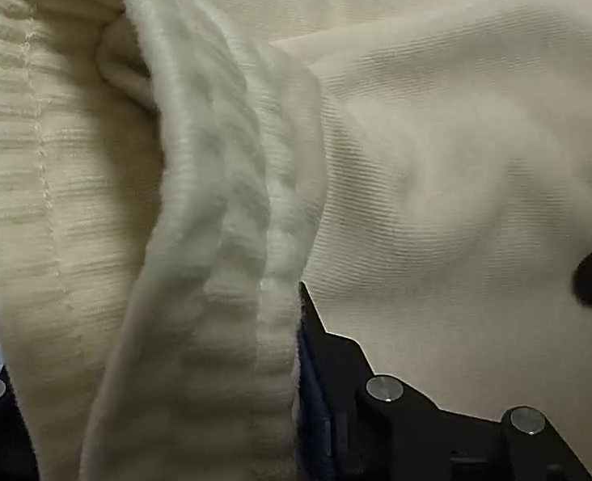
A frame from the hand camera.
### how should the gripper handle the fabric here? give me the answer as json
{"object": "cream fabric garment", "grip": "pinch a gathered fold between the fingers", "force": "gentle but firm enough not to slip", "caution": "lift slowly so the cloth doesn't snag or stretch too far"}

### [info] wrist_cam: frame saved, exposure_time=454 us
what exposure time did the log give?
the log gave an exposure time of 454 us.

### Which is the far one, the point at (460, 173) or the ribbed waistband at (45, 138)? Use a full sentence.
Of the point at (460, 173) and the ribbed waistband at (45, 138), the one farther from the camera is the point at (460, 173).

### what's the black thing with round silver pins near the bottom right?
it looks like one of the gripper's jointed fingers.

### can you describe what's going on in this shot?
it's a close-up of pale, cream-coloured cloth with a gathered, stitched band running down the left side. dark mechanical parts poke in along the bottom edge, right up against the fabric. the cloth fills nearly all of the view, so there's not much else to see.

